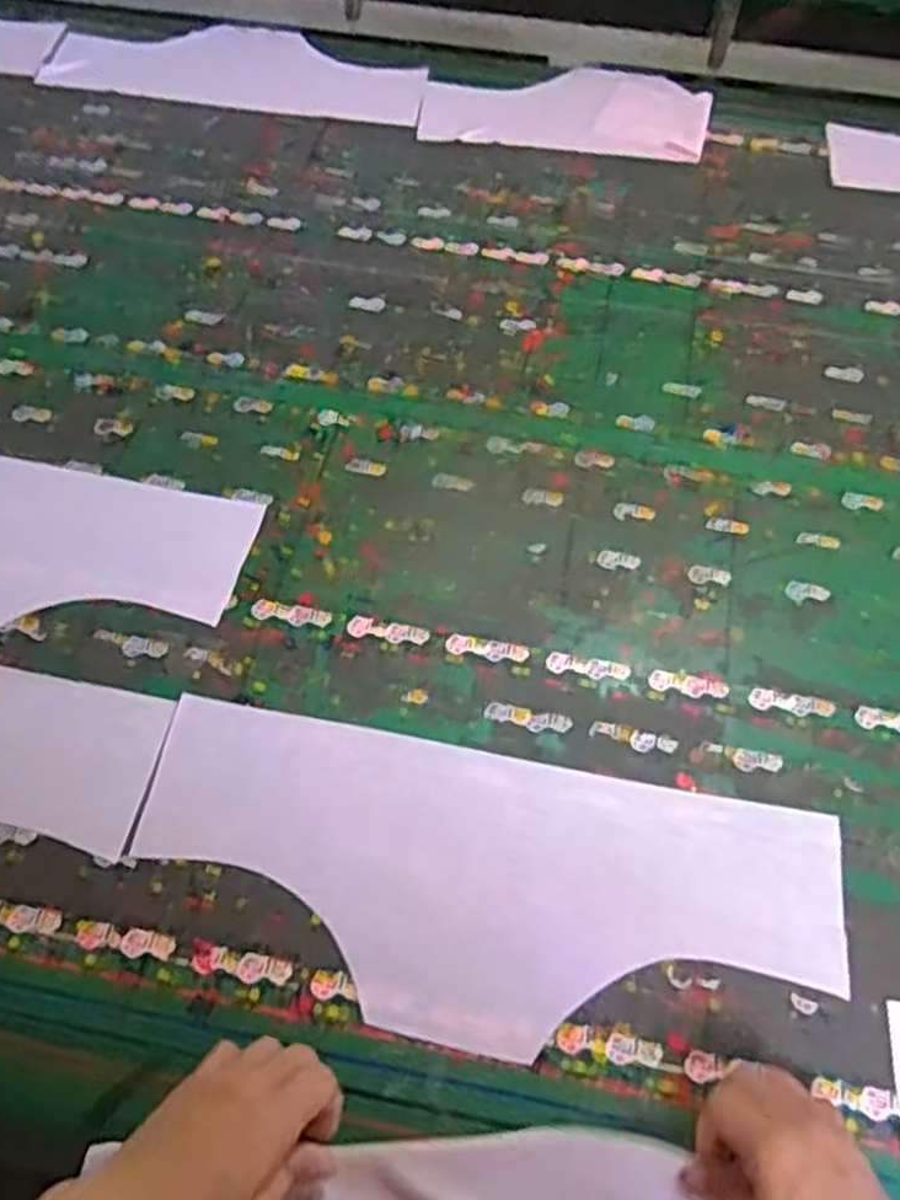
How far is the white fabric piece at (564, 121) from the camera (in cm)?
105.7
